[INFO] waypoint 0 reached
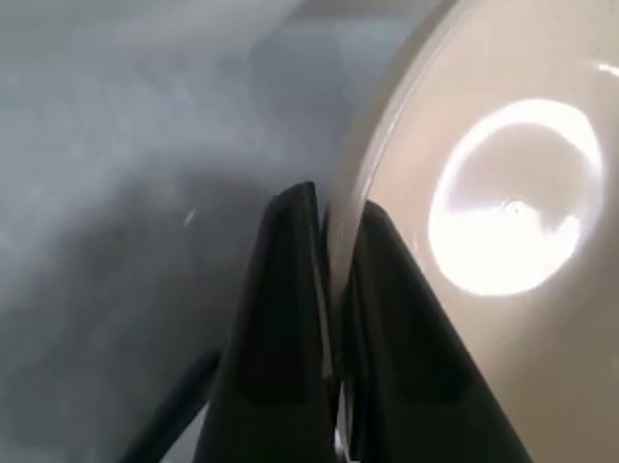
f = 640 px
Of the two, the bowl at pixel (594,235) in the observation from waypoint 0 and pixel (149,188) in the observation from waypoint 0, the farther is pixel (149,188) in the observation from waypoint 0.
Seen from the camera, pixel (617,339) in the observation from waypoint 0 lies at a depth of 17.8 centimetres.
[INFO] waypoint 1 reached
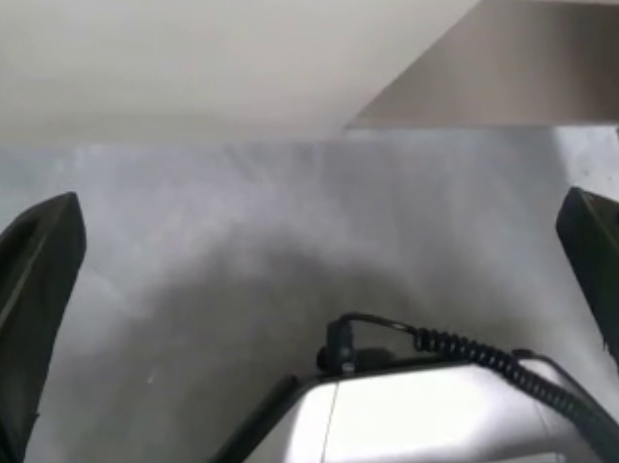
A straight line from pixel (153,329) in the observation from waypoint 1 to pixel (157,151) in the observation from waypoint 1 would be 21.4 centimetres long.
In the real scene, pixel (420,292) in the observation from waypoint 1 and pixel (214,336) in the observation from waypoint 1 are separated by 27.4 centimetres, point to point.
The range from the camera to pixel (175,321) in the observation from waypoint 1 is 75.7 centimetres.
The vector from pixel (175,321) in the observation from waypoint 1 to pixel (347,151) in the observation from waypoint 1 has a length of 30.5 centimetres.
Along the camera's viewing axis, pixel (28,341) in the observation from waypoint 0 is 64.6 centimetres out.
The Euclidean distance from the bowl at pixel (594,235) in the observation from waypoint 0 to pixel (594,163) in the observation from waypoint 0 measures 2.0 centimetres.
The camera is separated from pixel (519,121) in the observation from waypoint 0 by 16.6 centimetres.
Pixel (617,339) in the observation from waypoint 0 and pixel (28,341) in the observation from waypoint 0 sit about 60.5 centimetres from each other.
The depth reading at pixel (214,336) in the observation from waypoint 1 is 76.8 centimetres.
